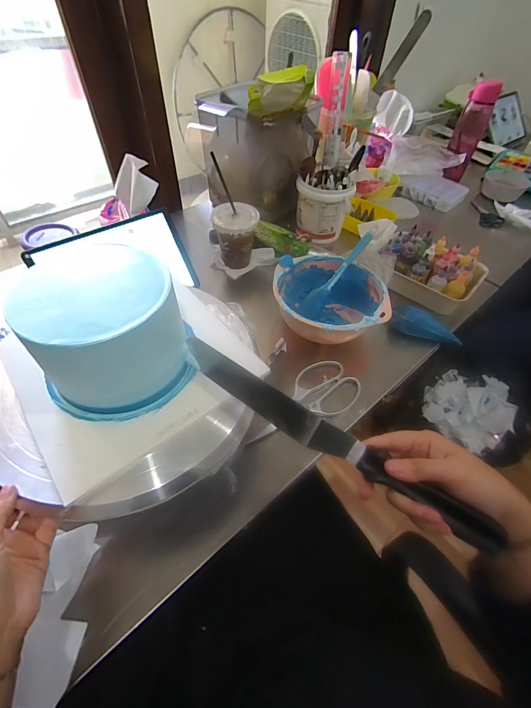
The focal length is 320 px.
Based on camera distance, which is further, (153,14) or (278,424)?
(153,14)

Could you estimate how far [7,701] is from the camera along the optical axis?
0.713 feet

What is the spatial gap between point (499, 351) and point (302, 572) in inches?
39.06

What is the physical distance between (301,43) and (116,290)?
2319mm

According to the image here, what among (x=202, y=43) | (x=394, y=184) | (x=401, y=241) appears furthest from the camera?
(x=202, y=43)

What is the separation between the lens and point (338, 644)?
471mm

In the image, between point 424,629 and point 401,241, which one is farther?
point 401,241

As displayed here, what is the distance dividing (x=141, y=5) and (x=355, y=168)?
53.9 centimetres

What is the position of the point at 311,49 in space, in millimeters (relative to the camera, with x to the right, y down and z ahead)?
(255, -1709, 1795)

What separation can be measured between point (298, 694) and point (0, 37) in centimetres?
284.6

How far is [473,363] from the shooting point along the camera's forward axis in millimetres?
1163

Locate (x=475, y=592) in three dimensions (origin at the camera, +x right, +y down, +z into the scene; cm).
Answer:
(21.4, 24.3, 32.6)

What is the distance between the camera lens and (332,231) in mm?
727

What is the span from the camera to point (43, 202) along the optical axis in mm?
2035

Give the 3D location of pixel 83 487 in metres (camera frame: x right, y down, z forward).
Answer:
(-0.151, 0.110, 0.265)

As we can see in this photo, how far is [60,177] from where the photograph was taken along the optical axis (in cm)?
206.5

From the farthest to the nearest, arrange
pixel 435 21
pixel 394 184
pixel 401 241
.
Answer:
pixel 435 21 → pixel 394 184 → pixel 401 241

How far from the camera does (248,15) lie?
195.6cm

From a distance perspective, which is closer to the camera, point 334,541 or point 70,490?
point 70,490

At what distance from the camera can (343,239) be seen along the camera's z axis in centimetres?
76.0

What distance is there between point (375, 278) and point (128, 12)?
0.725 meters

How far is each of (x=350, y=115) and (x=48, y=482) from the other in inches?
38.07

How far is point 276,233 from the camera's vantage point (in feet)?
2.212
